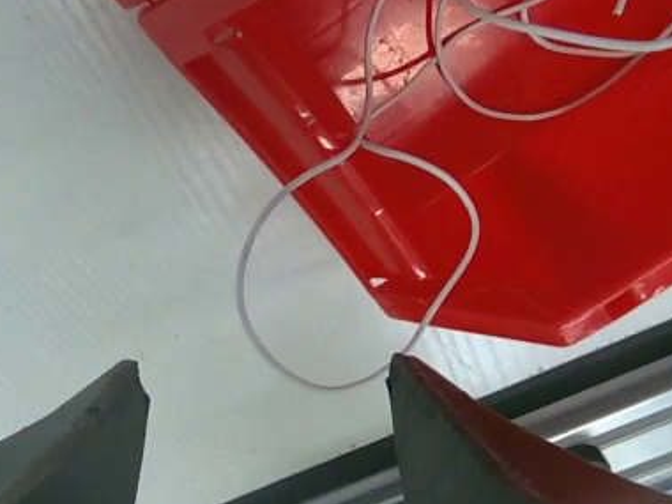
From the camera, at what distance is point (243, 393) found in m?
0.27

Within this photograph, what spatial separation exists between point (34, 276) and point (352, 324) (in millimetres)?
116

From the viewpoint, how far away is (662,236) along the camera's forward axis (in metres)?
0.18

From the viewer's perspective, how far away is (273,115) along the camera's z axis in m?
0.17

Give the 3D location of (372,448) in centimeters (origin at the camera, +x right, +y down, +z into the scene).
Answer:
(1.5, 8.5, 29.8)

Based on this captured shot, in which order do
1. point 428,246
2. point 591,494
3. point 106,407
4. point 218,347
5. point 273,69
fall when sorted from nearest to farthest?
point 591,494, point 106,407, point 273,69, point 428,246, point 218,347

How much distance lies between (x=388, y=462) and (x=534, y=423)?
0.07 m

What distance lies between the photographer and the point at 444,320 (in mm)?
202

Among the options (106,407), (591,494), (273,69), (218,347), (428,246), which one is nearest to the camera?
(591,494)

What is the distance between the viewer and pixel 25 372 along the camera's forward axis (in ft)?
0.82

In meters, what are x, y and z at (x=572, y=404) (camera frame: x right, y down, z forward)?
(0.101, 0.066, 0.302)

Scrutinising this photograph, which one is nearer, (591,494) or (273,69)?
(591,494)

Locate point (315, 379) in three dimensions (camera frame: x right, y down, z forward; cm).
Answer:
(-0.8, 5.0, 27.1)

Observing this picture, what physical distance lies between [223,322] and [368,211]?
0.286 ft

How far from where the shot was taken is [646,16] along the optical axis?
21.5cm

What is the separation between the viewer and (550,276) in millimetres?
191

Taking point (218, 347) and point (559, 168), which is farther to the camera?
point (218, 347)

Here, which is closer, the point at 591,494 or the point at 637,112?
the point at 591,494

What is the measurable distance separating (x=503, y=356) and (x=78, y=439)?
213 millimetres

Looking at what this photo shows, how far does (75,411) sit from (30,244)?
5.41 inches

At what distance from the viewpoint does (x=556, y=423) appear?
0.991 ft

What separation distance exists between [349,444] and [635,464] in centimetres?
13.1

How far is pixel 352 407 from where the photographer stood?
0.923ft
